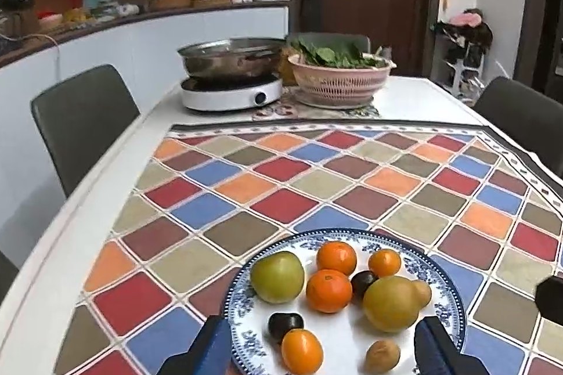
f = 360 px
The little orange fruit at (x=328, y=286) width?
4.1 centimetres
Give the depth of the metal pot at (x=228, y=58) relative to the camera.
67.5 centimetres
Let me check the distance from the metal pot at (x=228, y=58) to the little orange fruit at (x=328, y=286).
59.1 centimetres
